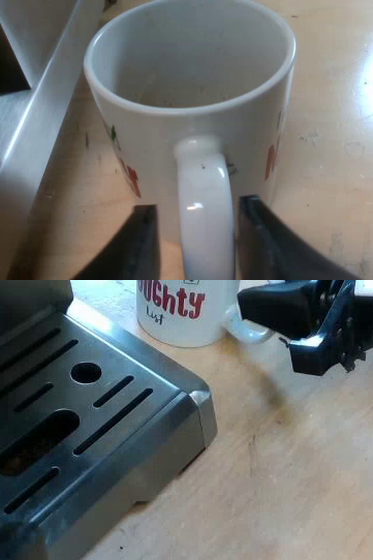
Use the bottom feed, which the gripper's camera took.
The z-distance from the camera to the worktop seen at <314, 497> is 41.6 cm.
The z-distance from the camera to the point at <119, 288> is 53.8 cm.
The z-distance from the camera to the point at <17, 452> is 35.8 cm.
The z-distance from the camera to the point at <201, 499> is 40.8 cm.
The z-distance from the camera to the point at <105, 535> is 38.6 cm.
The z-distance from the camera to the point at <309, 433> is 45.2 cm.
